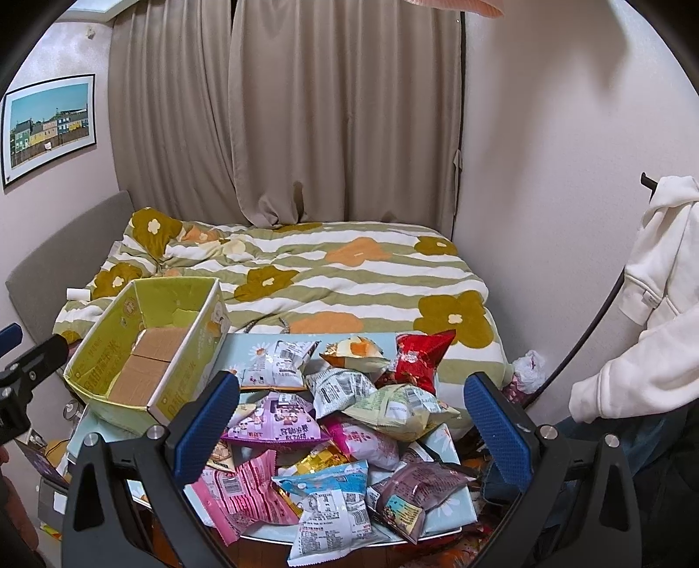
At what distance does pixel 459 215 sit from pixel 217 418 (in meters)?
1.575

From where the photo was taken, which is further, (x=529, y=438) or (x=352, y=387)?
(x=352, y=387)

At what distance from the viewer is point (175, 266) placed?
3.590 ft

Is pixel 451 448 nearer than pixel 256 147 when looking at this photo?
Yes

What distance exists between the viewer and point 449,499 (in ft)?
0.800

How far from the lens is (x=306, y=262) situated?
1086 millimetres

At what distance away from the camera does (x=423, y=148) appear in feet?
4.140

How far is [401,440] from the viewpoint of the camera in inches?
11.82

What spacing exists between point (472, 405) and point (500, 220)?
44.86 inches

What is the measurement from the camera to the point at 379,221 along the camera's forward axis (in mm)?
1541

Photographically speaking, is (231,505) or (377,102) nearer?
(231,505)

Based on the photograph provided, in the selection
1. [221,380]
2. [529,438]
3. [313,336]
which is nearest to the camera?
[529,438]

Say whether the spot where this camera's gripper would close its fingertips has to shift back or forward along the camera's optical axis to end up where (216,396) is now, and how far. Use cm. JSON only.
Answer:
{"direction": "back", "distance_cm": 3.9}

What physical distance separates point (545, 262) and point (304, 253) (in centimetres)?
96.7

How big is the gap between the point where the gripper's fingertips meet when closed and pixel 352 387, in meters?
0.242

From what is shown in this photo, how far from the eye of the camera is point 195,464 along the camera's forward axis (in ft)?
0.209

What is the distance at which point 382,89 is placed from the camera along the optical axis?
1079 millimetres

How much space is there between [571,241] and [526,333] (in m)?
0.392

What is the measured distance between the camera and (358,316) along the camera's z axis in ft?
2.754

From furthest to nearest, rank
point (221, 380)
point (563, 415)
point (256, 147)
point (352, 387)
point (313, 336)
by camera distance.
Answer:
1. point (256, 147)
2. point (563, 415)
3. point (313, 336)
4. point (352, 387)
5. point (221, 380)

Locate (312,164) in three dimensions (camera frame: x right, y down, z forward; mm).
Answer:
(-208, -704, 1282)

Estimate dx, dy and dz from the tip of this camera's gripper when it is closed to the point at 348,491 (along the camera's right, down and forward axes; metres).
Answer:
(-0.005, 0.171, 0.104)

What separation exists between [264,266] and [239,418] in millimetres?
851

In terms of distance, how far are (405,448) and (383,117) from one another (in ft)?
4.714

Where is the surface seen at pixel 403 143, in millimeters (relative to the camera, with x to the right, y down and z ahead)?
(275, -825, 1247)

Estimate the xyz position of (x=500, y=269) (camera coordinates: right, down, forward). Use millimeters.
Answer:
(641, -120, 1031)

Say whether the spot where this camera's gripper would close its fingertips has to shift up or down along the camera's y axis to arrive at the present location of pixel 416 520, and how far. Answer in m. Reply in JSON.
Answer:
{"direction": "down", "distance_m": 0.203}
